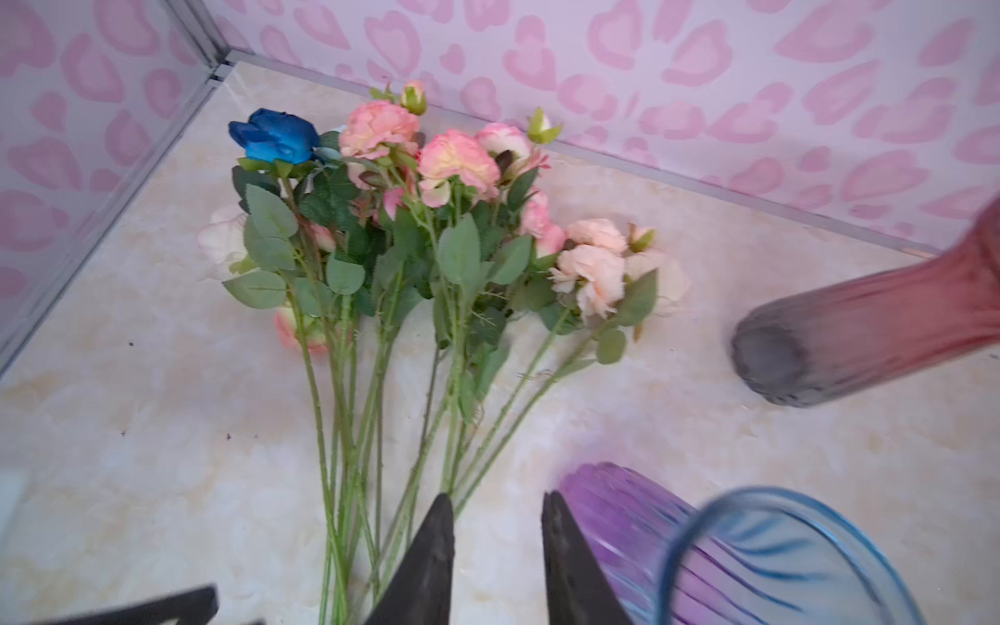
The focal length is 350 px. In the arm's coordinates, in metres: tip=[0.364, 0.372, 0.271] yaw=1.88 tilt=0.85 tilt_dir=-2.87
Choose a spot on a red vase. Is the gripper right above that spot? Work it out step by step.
Red vase: pixel (828, 341)
Going straight down, the gripper lands at: (483, 477)
Offset right in the image: about 0.288 m
Offset up in the image: about 0.098 m
Image right, in the arm's axes = (cos(yaw), sin(yaw)) = (cos(1.88), sin(1.88)) = (-0.304, 0.953)
Image up, in the arm's axes = (-sin(yaw), cos(yaw)) = (-0.953, -0.304)
Move = offset right * image right + offset up * image up = 0.288 * (-0.304, 0.953) + 0.098 * (-0.953, -0.304) = (-0.181, 0.245) m
Target = tip + move = (0.364, 0.372) + (-0.181, 0.245) = (0.183, 0.617) m
Length of the move = sqrt((-0.181)^2 + 0.245^2) = 0.305 m
Lined up (within 0.02 m)? 0.305 >= 0.02, so no
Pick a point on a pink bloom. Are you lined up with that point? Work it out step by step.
Pink bloom: pixel (380, 122)
Going straight down, the gripper lands at: (483, 477)
Offset right in the image: about -0.092 m
Offset up in the image: about 0.267 m
Image right, in the arm's axes = (cos(yaw), sin(yaw)) = (cos(1.88), sin(1.88)) = (-0.304, 0.953)
Image up, in the arm's axes = (-sin(yaw), cos(yaw)) = (-0.953, -0.304)
Move = offset right * image right + offset up * image up = -0.092 * (-0.304, 0.953) + 0.267 * (-0.953, -0.304) = (-0.226, -0.169) m
Target = tip + move = (0.364, 0.372) + (-0.226, -0.169) = (0.138, 0.203) m
Length of the move = sqrt((-0.226)^2 + (-0.169)^2) = 0.282 m
Lined up (within 0.02 m)? 0.282 >= 0.02, so no
